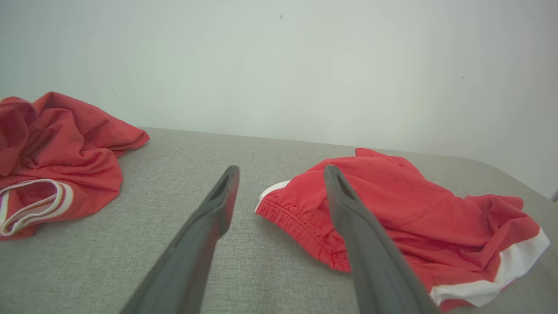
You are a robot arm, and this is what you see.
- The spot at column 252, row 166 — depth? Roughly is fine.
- Estimated at 0.33 m.
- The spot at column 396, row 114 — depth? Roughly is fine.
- Estimated at 0.64 m.
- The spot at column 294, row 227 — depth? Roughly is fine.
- Estimated at 0.19 m.
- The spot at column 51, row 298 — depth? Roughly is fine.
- Estimated at 0.15 m.
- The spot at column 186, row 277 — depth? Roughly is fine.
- Estimated at 0.06 m.
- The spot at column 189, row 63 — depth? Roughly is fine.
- Estimated at 0.51 m.
